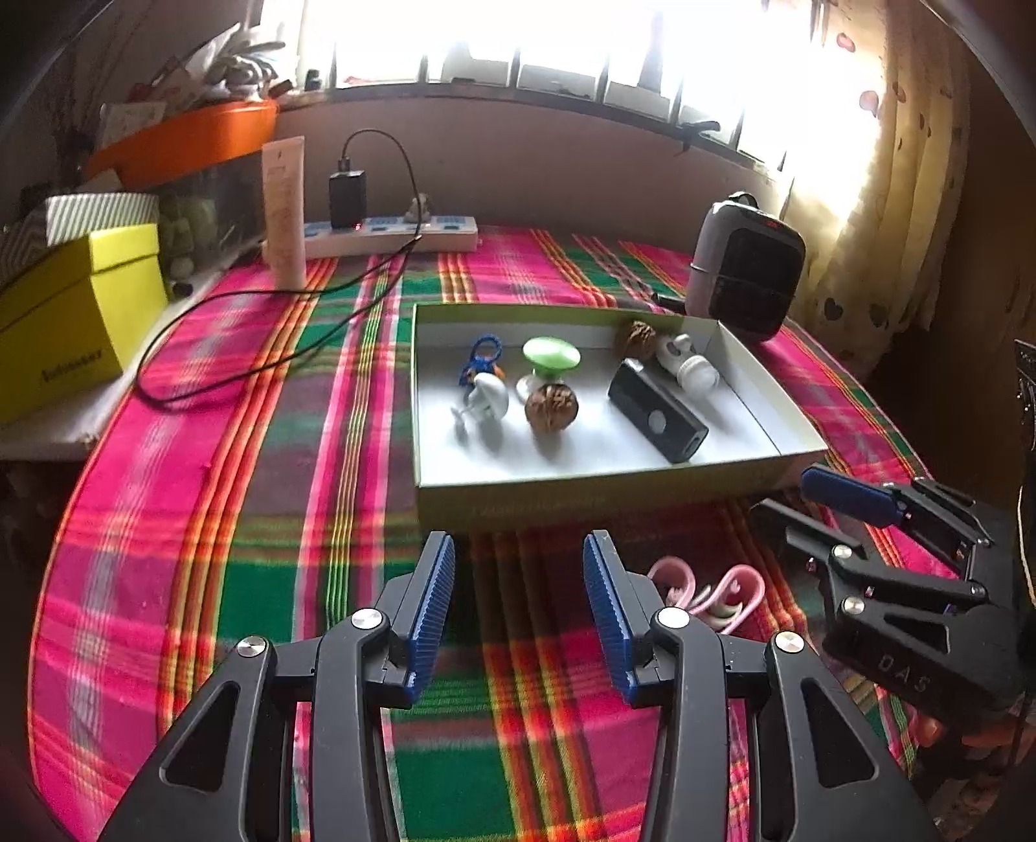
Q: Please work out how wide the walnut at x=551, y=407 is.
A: 2.8 cm.
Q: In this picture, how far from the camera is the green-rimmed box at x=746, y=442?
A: 23.9 cm.
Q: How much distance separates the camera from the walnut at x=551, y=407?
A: 20.2 cm.
